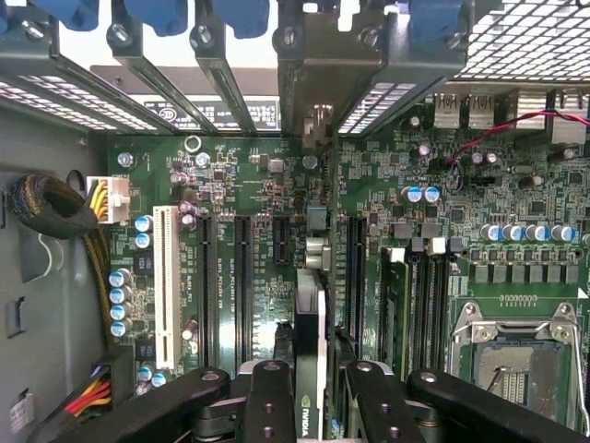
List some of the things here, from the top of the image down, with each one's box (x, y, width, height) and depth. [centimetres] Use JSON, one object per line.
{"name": "green motherboard", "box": [109, 129, 481, 299], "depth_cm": 19.8}
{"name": "white power connector", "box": [87, 176, 44, 49], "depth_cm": 18.0}
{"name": "blue silver capacitor", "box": [421, 186, 20, 18], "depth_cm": 19.4}
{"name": "blue silver capacitor", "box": [401, 186, 21, 17], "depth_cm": 19.4}
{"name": "white expansion slot", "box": [153, 206, 29, 163], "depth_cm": 19.2}
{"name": "blue silver capacitor", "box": [135, 215, 18, 18], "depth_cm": 19.3}
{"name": "black expansion slot", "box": [234, 216, 20, 151], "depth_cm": 19.9}
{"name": "black expansion slot", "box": [194, 216, 24, 150], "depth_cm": 20.1}
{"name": "black expansion slot", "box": [272, 216, 18, 49], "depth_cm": 19.8}
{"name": "black expansion slot", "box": [346, 217, 21, 141], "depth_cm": 19.8}
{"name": "blue silver capacitor", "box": [502, 224, 22, 17], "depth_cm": 19.6}
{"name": "blue silver capacitor", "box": [136, 233, 16, 16], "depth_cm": 19.3}
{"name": "blue silver capacitor", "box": [108, 268, 23, 20], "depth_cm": 19.4}
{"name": "blue silver capacitor", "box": [109, 285, 23, 19], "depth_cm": 19.3}
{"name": "blue silver capacitor", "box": [110, 302, 21, 18], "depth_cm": 19.3}
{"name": "blue silver capacitor", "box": [111, 318, 22, 20], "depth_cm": 19.4}
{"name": "blue silver capacitor", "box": [137, 362, 19, 20], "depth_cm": 19.8}
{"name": "red wire", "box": [65, 381, 46, 32], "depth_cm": 17.8}

